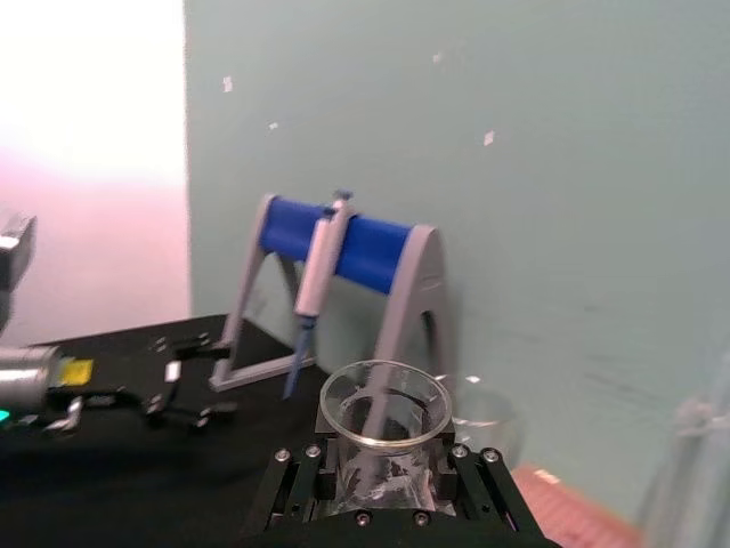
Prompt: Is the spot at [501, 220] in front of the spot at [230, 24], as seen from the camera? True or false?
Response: true

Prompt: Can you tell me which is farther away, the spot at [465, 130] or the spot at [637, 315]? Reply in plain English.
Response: From the camera's viewpoint, the farther of the spot at [465, 130] and the spot at [637, 315] is the spot at [465, 130].

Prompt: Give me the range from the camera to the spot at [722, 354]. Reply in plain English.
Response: The depth at the spot at [722, 354] is 12.7 in.

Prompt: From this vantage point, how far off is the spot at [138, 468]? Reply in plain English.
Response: The range from the camera to the spot at [138, 468] is 18.1 in.

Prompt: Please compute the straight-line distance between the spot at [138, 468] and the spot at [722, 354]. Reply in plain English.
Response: The real-world distance between the spot at [138, 468] and the spot at [722, 354] is approximately 20.9 in.

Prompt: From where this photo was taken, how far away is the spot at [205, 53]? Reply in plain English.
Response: The camera sees the spot at [205, 53] at a depth of 35.6 in.

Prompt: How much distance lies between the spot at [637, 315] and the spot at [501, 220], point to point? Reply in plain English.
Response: The segment joining the spot at [637, 315] and the spot at [501, 220] has a length of 5.9 in.

